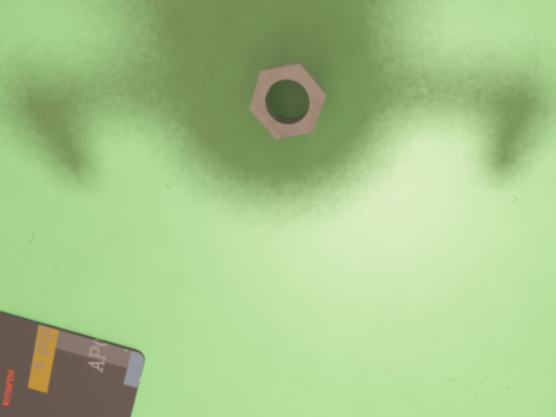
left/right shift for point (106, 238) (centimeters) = left: 5.3
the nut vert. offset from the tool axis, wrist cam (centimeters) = up: 3.4
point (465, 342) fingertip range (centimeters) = 9.4
